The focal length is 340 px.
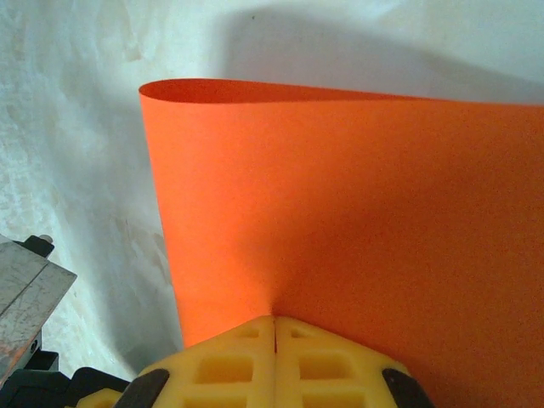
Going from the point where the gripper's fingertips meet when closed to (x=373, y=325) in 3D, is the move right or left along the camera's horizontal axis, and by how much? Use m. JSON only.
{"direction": "right", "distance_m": 0.021}

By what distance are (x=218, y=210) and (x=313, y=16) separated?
0.167 feet

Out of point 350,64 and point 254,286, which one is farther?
point 254,286

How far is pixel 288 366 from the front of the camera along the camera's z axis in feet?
0.214

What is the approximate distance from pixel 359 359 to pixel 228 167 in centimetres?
5.2

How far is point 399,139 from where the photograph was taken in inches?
2.24

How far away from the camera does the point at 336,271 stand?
7.3 centimetres

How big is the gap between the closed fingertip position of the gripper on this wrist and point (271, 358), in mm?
26

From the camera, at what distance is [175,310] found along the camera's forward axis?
13.5 cm

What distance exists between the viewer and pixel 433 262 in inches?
2.38

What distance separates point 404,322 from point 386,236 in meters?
0.019

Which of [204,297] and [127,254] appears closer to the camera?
[204,297]

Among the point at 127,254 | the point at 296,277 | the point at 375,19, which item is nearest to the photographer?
the point at 375,19

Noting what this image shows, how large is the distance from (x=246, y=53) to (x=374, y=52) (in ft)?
0.113

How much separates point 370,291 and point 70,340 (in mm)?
283

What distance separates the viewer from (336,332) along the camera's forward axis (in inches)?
3.11

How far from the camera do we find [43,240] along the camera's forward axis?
113mm

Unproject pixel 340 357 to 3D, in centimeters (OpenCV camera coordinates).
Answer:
(1.4, 3.2, 7.0)

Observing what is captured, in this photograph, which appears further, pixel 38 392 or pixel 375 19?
pixel 38 392

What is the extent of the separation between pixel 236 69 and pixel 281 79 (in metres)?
0.016

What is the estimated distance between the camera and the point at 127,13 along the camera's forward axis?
115 millimetres

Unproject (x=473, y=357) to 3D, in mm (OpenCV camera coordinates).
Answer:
(38, 28, 62)

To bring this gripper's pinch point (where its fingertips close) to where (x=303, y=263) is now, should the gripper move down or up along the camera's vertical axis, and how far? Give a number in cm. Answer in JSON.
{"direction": "up", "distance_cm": 2.2}

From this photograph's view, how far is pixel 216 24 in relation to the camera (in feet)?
0.288

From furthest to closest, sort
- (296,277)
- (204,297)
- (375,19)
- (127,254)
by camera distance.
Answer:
(127,254)
(204,297)
(296,277)
(375,19)

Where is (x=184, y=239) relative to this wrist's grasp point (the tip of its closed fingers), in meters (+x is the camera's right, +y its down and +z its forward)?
(-0.028, -0.025, 0.012)

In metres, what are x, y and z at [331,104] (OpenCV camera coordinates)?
(0.011, -0.020, 0.064)
